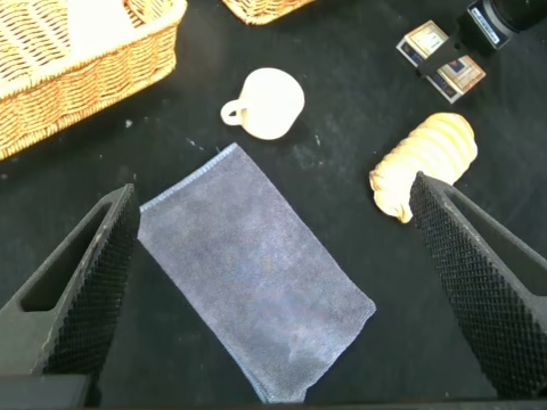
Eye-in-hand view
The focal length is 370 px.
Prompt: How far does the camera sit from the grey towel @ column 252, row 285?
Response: 27.3 cm

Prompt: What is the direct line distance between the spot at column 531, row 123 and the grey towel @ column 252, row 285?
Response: 43.1 cm

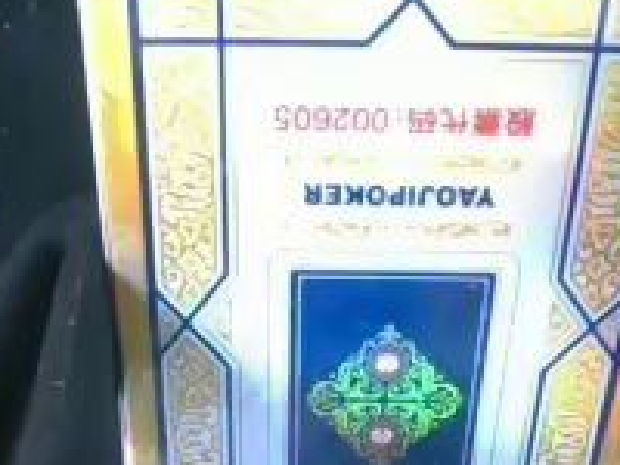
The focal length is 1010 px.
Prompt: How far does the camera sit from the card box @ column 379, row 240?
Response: 11.3 cm

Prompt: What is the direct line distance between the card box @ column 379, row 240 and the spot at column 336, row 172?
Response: 1.0 cm

